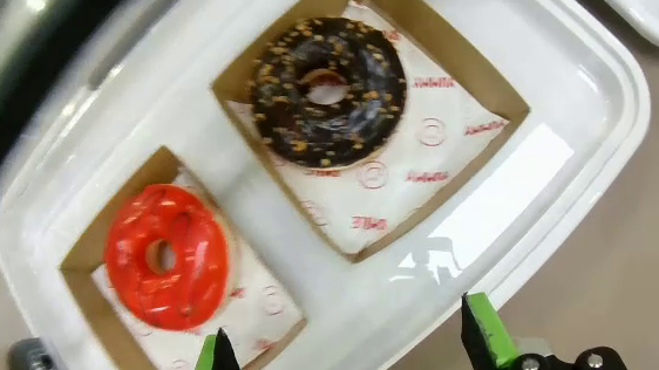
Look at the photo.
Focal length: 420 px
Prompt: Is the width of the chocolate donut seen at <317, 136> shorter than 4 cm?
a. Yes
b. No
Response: b.

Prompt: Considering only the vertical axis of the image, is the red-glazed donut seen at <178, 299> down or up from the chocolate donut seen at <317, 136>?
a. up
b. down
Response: b.

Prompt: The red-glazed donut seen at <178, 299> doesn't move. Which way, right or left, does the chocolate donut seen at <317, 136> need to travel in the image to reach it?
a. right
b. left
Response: b.

